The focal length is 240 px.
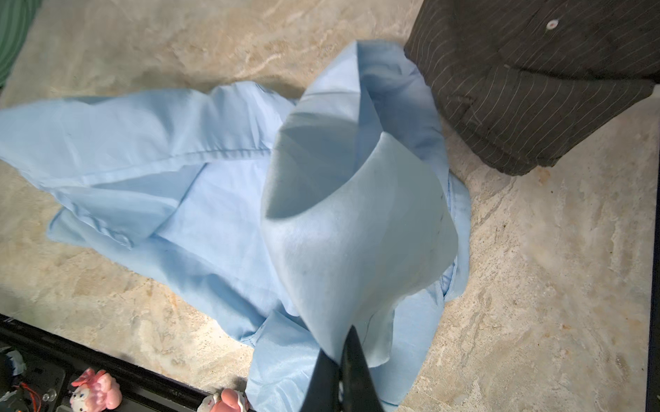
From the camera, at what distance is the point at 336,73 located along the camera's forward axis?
0.225 m

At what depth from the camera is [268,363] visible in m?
0.290

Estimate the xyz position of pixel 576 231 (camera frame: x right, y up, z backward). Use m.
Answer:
(0.337, -0.032, -0.309)

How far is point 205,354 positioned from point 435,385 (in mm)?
324

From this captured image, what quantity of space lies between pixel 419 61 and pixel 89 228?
49.6 cm

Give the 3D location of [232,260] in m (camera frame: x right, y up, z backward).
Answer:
(-0.146, -0.076, -0.362)

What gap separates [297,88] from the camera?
0.395m

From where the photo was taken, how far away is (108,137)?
269 millimetres

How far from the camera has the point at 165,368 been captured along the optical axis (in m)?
0.358

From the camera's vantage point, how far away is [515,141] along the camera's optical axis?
0.848ft

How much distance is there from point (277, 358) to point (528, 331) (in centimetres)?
32.3

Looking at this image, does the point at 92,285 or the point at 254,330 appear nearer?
the point at 254,330

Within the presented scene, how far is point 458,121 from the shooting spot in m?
0.270

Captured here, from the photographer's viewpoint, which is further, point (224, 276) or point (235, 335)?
point (224, 276)

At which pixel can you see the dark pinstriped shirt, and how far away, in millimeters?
[532,87], 235 millimeters

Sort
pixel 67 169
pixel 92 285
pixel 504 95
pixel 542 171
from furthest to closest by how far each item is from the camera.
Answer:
pixel 92 285 → pixel 542 171 → pixel 67 169 → pixel 504 95

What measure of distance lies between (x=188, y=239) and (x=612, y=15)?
0.641 meters

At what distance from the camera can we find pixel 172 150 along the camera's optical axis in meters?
0.283
